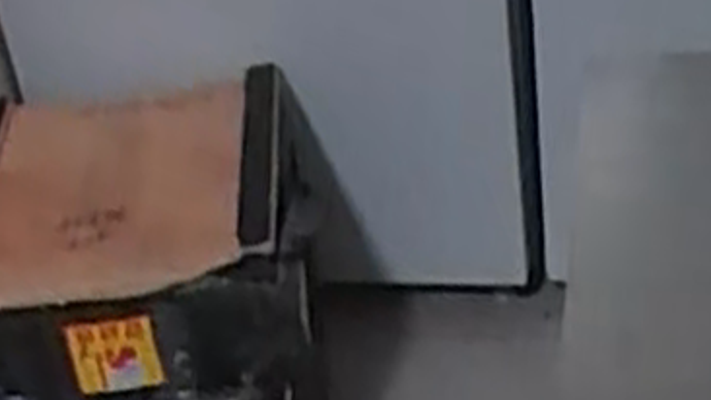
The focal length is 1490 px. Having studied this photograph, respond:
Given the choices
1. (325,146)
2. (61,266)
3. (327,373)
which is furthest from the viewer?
(325,146)

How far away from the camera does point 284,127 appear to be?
190.4 cm

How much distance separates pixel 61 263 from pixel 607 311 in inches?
24.20

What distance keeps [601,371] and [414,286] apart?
384 mm

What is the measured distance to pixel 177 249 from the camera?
174.5cm

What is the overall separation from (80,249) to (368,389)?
0.394 meters

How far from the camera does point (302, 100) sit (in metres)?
1.973

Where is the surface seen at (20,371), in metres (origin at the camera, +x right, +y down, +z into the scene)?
(-0.371, 0.190, 1.646)

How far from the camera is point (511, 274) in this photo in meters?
1.996

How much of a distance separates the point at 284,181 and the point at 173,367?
330 mm

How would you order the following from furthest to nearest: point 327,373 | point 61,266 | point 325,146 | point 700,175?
point 325,146 > point 327,373 > point 61,266 > point 700,175

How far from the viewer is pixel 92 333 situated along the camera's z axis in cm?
161.6

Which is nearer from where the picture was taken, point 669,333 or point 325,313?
point 669,333

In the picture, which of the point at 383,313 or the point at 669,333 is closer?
the point at 669,333

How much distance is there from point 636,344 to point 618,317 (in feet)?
0.124

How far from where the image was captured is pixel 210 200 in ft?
5.869

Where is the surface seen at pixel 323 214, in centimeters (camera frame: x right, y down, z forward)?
(-4.1, 1.9, 193.3)

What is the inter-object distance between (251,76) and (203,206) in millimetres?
220

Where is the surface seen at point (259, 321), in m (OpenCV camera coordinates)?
(-0.104, 0.131, 1.611)

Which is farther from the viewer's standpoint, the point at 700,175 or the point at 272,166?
the point at 272,166

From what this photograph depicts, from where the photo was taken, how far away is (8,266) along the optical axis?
1629mm

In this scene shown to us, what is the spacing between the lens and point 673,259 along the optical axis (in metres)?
1.551

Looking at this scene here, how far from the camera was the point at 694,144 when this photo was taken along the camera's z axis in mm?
1383
